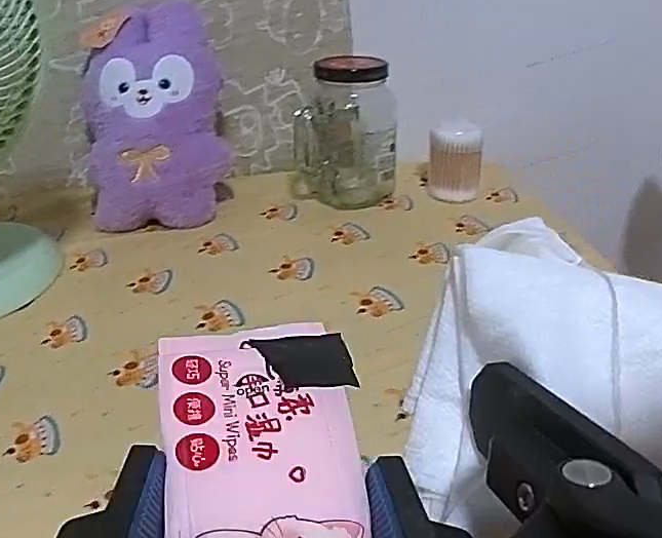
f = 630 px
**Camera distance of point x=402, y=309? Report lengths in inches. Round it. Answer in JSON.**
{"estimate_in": 18}

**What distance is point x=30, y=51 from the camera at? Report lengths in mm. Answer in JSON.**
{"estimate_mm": 403}

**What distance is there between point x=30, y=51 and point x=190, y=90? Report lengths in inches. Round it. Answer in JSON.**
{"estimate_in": 7}

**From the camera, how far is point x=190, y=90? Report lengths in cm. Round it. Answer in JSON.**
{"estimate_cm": 57}

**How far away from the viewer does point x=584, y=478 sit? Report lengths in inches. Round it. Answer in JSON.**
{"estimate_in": 3}

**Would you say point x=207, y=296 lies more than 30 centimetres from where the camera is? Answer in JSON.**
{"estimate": true}

